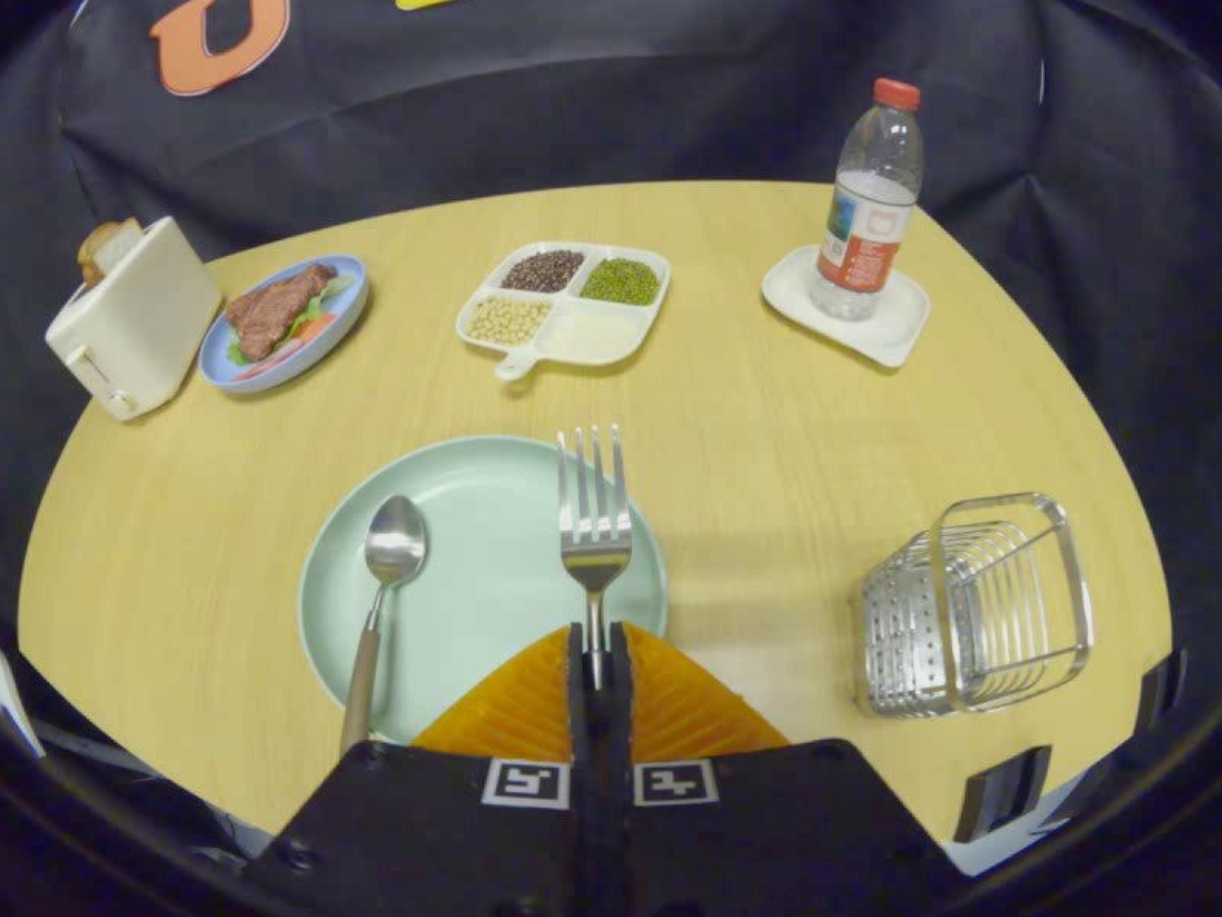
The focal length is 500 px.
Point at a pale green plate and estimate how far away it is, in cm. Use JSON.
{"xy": [493, 592], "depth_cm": 24.7}
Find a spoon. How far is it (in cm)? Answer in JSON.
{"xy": [396, 535], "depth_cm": 26.3}
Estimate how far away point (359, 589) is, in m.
0.243
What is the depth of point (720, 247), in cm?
47.7
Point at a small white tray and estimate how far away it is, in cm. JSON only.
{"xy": [575, 315], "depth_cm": 39.4}
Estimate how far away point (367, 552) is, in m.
0.254
